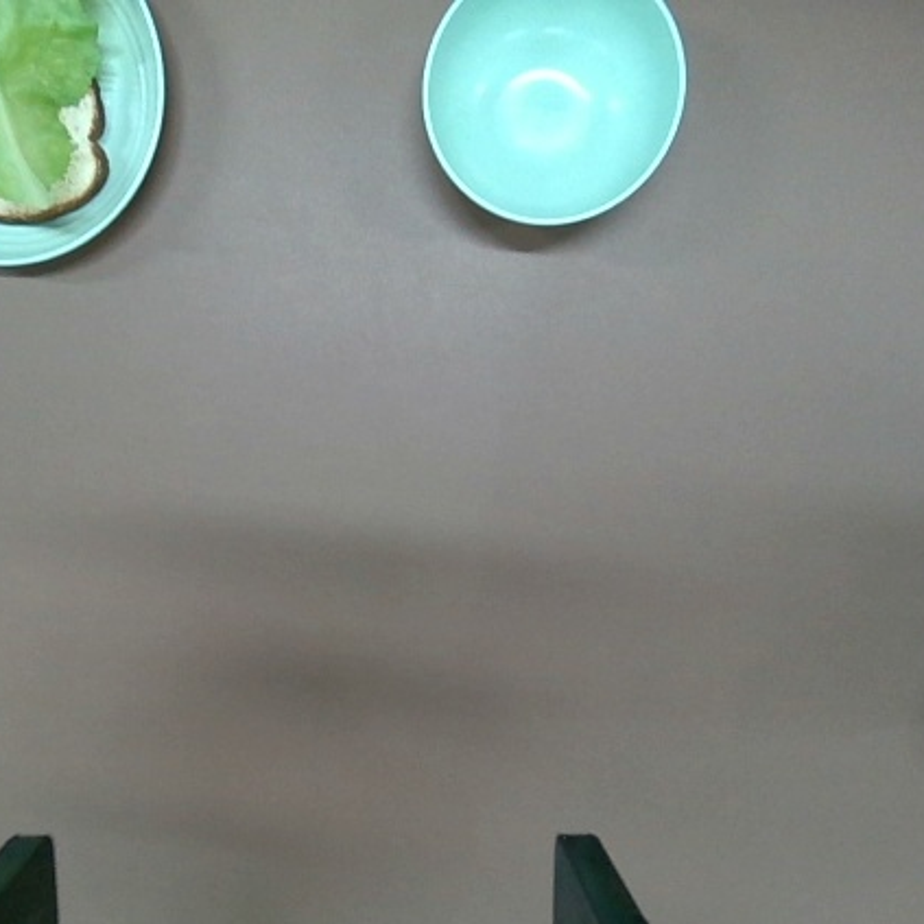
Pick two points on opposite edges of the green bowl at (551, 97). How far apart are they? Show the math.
Physical size ≈ 13.4 cm
Opposite edges: (424, 112), (680, 112)
Size in pixels = 680 - 424 = 256 px
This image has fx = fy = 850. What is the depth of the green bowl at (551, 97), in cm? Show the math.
Distance from the camera = focal length · physical size / size in pixels = 850 · 13.4 / 256 = 44.5 cm
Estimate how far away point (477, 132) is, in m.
0.478
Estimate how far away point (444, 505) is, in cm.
53.3
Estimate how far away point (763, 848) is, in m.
0.567
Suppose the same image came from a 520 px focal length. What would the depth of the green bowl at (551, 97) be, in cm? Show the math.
Distance from the camera = focal length · physical size / size in pixels = 520 · 13.4 / 256 = 27.2 cm
